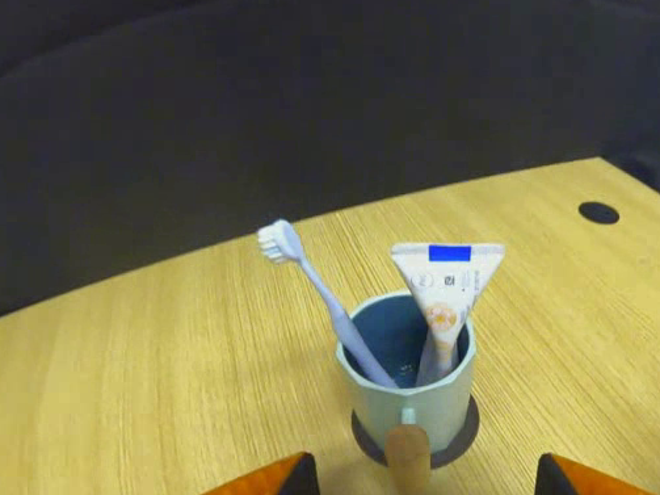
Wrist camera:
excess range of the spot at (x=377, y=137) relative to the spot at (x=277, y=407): 10.6 centimeters
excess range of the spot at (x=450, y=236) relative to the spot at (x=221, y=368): 11.3 centimeters
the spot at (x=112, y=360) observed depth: 40.7 centimeters
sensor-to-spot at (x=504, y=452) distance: 26.1 centimeters
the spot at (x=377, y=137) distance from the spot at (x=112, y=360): 40.1 centimeters
